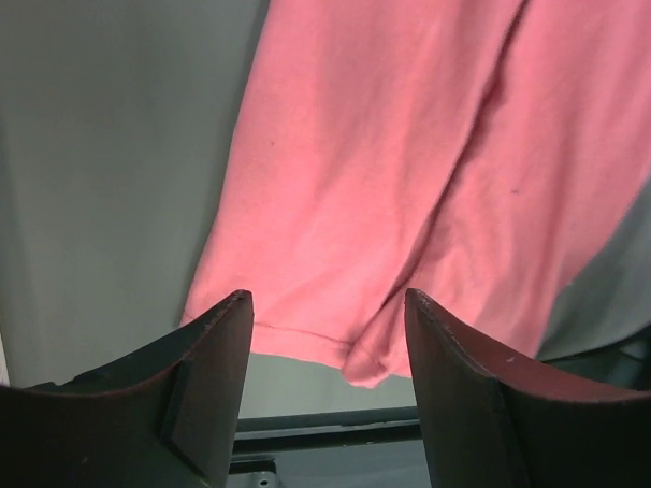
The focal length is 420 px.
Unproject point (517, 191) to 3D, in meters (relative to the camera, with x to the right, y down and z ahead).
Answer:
(0.115, -0.031, 0.251)

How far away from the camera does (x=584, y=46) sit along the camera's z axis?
0.205 m

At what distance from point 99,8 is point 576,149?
0.255 m

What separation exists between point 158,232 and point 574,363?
31.0cm

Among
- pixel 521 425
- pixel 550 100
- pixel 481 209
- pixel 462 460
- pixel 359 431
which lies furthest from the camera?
pixel 359 431

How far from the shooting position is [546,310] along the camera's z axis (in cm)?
29.9

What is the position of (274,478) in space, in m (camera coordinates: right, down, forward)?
(-0.042, 0.195, 0.344)

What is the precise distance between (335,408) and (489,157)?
8.44 inches

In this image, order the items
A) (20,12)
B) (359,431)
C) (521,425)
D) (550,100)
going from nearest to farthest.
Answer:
(521,425)
(20,12)
(550,100)
(359,431)

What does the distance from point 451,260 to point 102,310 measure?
218mm

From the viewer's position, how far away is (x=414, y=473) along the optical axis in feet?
1.231

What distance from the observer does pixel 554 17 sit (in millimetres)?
195

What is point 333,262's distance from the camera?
10.15 inches

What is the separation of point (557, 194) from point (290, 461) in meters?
0.285

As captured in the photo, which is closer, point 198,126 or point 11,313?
point 198,126

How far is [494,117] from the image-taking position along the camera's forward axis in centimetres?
22.4

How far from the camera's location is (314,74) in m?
0.204

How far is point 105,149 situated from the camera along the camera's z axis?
208 millimetres

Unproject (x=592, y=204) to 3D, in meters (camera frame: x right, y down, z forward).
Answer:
(0.169, -0.025, 0.264)

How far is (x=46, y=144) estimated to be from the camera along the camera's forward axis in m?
0.202

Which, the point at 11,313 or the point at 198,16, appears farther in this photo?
the point at 11,313

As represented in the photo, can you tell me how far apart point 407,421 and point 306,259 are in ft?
0.622

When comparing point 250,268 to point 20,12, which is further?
point 250,268
